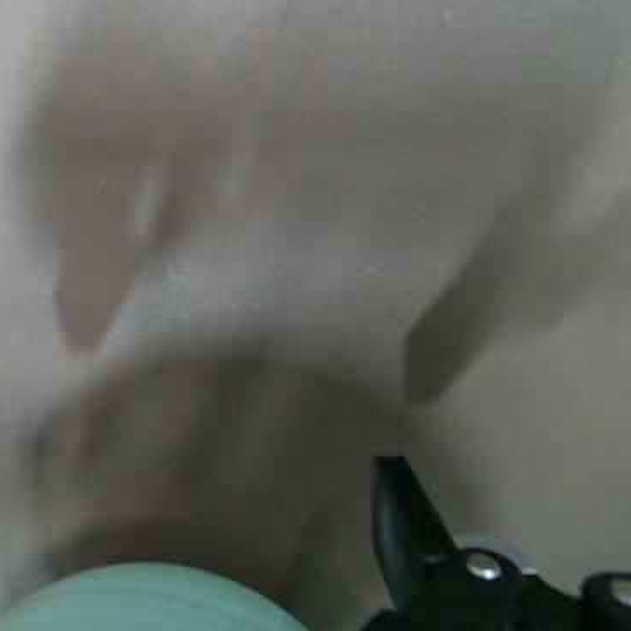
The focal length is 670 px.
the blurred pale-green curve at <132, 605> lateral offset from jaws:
left: 12 millimeters
